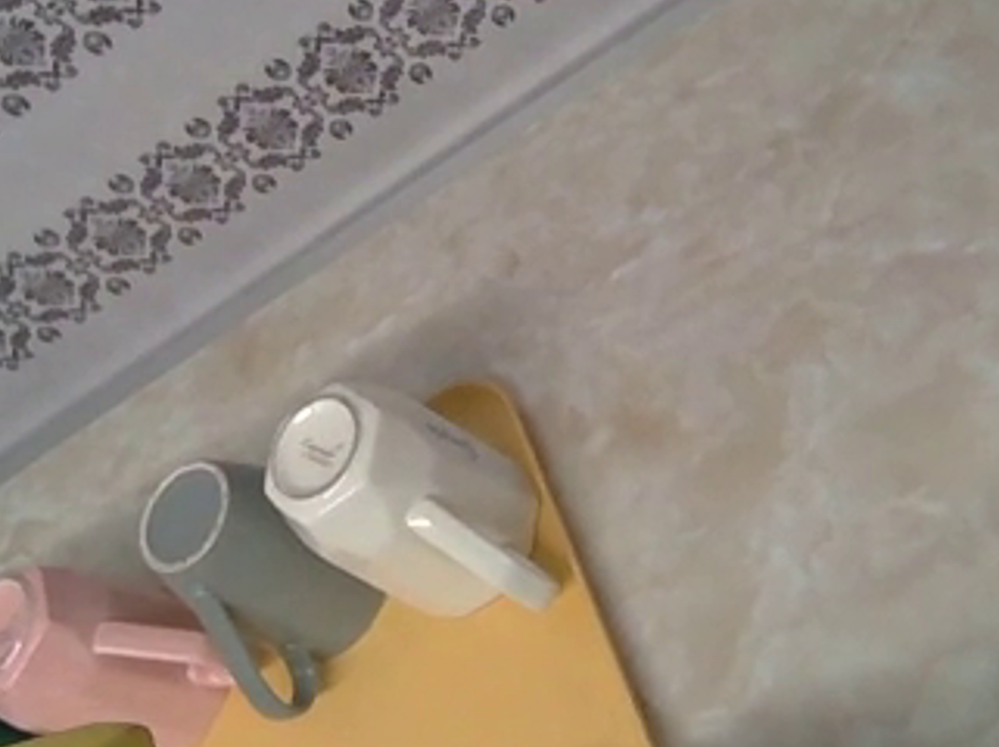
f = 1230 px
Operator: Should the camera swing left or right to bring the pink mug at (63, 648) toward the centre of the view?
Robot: left
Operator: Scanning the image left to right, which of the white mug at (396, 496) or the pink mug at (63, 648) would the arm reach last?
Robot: the white mug
